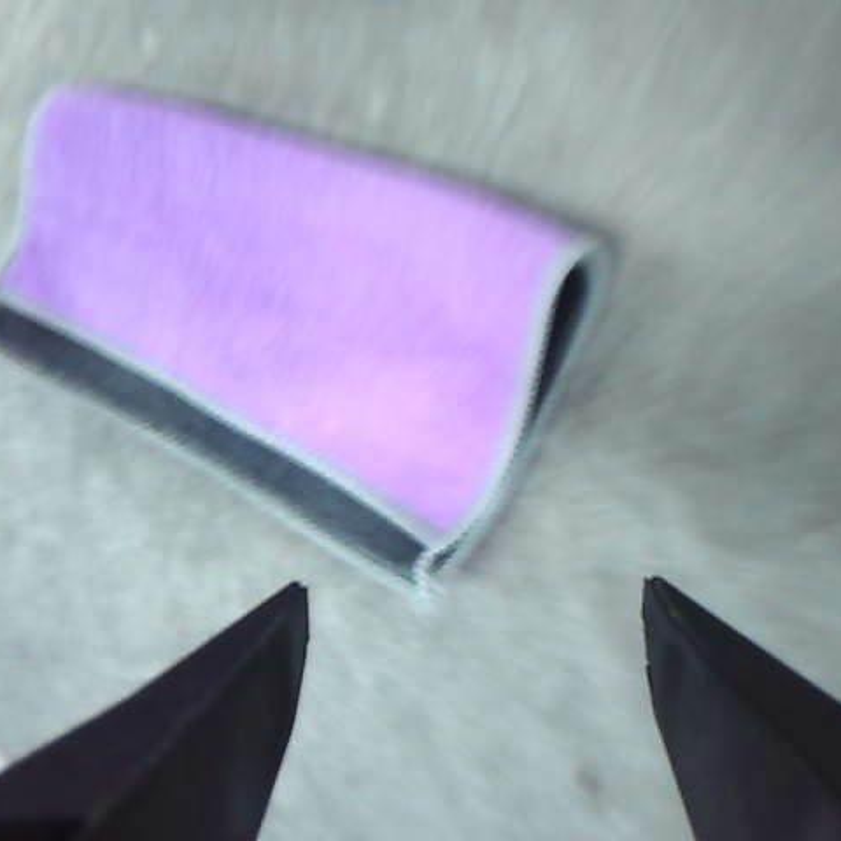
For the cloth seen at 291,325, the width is 11.8 cm.
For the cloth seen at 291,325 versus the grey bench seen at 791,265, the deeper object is the cloth.
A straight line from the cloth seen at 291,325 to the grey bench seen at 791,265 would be 15.8 cm long.
